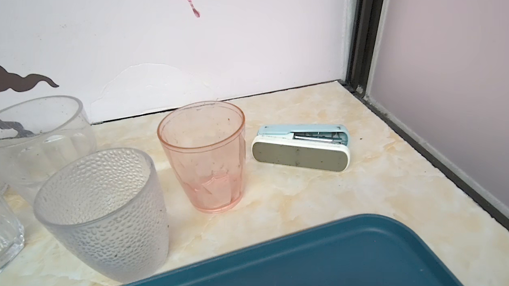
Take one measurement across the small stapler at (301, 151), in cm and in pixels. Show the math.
True size ≈ 4.8 cm
Edge pixels: (301, 124), (301, 167)
Apparent size = 167 − 124 = 43 px
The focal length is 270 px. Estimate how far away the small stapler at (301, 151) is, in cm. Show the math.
Depth = focal length × true size / apparent size = 270 × 4.8 / 43 = 30.1 cm
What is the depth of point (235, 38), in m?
0.433
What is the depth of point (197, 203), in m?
0.264
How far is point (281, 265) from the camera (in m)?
0.222
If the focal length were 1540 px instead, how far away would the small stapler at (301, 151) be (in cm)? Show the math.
Depth = focal length × true size / apparent size = 1540 × 4.8 / 43 = 171.9 cm
